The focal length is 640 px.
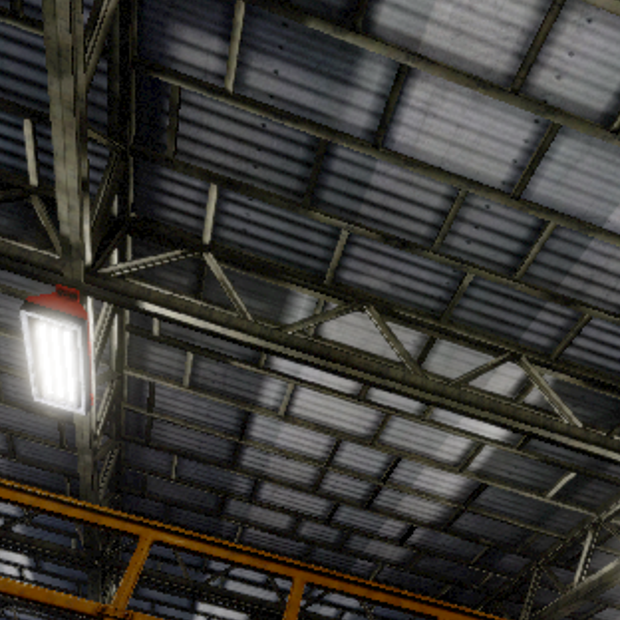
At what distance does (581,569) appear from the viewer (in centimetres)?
943

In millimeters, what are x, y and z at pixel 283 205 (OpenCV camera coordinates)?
(-236, -1073, 6697)

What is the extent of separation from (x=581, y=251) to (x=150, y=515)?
10.0 m

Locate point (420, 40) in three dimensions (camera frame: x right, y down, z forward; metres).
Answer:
(0.94, -2.23, 5.25)

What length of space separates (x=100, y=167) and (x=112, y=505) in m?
7.37

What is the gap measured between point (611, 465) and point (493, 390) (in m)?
2.31

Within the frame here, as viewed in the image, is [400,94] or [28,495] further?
[400,94]

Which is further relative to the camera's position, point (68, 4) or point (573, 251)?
point (573, 251)

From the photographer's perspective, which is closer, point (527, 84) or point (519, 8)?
point (519, 8)

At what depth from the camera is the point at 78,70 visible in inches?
200

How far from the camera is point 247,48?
569 centimetres

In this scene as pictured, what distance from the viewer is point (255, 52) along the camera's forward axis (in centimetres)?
570

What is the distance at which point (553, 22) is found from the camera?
4810 millimetres

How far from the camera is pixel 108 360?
31.0ft

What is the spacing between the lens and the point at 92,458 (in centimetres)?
938

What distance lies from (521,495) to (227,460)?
190 inches

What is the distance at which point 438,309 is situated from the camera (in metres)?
7.29

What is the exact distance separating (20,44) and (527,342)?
6.03m

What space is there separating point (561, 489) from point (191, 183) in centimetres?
694

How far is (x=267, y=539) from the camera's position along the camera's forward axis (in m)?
12.6

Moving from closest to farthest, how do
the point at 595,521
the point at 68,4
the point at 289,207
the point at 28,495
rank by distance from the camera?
1. the point at 28,495
2. the point at 68,4
3. the point at 289,207
4. the point at 595,521

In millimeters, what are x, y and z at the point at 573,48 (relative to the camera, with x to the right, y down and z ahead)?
(2148, -2111, 4964)

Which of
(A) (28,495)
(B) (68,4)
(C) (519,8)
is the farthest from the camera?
(C) (519,8)
